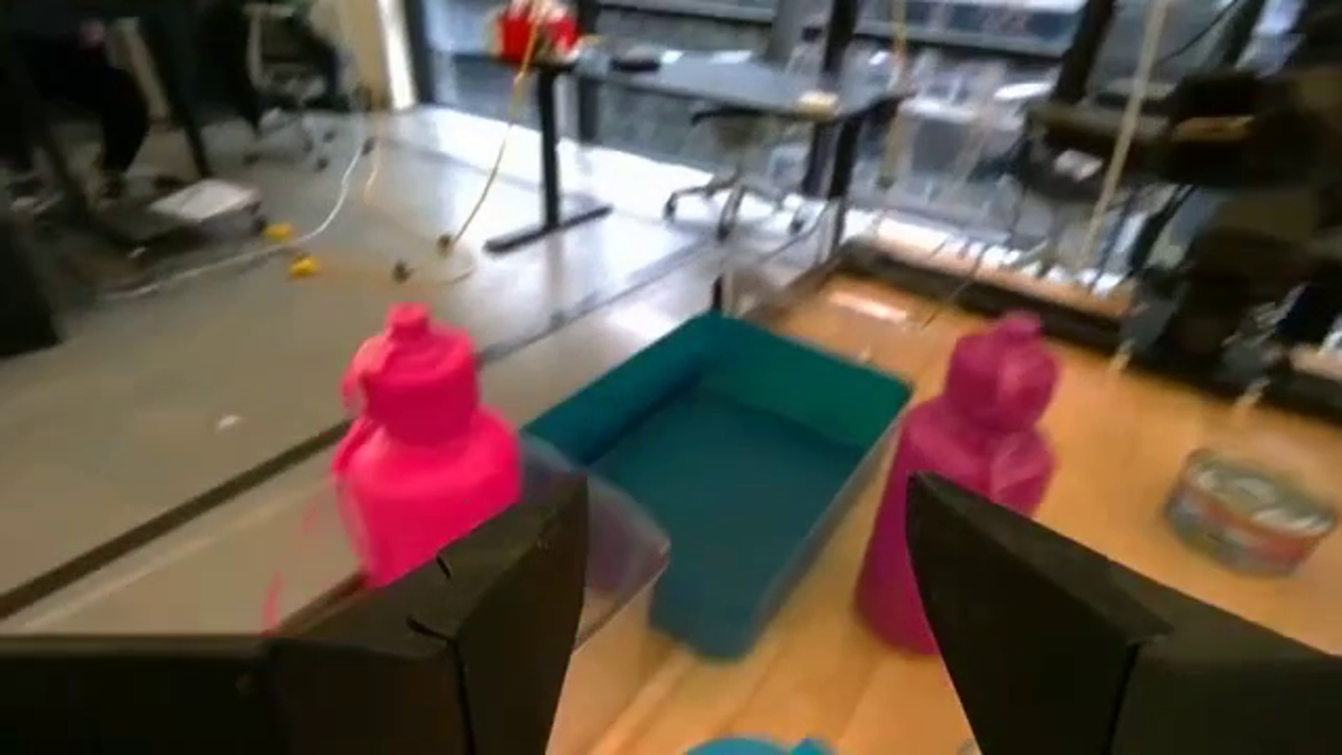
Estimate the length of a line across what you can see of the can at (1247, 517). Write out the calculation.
True size ≈ 6.5 cm
Edge pixels: (1225, 562), (1269, 474)
Size in pixels = √((1269 - 1225)² + (562 - 474)²) = 98 px
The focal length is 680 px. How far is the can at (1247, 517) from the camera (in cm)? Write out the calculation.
Depth = focal length · true size / size in pixels = 680 · 6.5 / 98 = 45.1 cm
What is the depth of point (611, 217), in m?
3.133
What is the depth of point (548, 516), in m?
0.087
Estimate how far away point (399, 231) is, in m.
2.875
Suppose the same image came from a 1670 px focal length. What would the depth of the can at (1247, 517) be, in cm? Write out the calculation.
Depth = focal length · true size / size in pixels = 1670 · 6.5 / 98 = 110.8 cm
